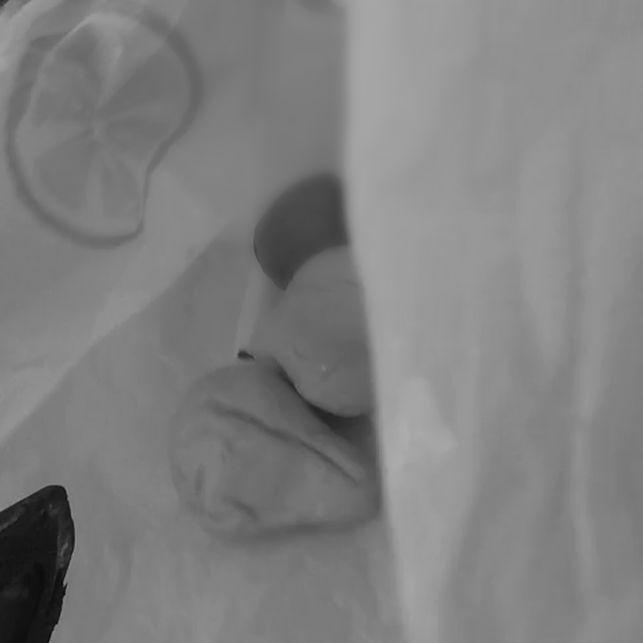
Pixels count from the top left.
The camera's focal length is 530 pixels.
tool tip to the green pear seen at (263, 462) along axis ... 7.9 cm
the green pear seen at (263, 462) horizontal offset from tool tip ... left 2.2 cm
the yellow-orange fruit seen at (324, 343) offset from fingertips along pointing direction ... 10.5 cm
